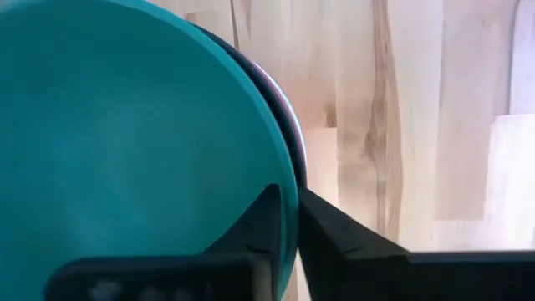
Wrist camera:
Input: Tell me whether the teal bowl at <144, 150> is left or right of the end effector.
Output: Left.
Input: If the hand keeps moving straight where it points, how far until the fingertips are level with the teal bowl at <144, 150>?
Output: 2.5cm.
